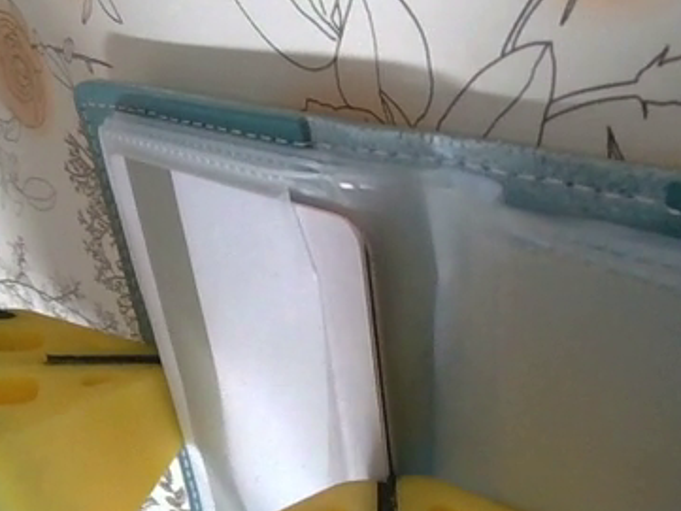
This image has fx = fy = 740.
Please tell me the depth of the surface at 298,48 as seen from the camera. 9.4 cm
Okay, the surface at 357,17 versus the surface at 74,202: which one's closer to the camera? the surface at 357,17
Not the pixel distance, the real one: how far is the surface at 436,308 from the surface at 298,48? 3.8 cm
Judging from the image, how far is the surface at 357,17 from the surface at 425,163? 2.0 cm
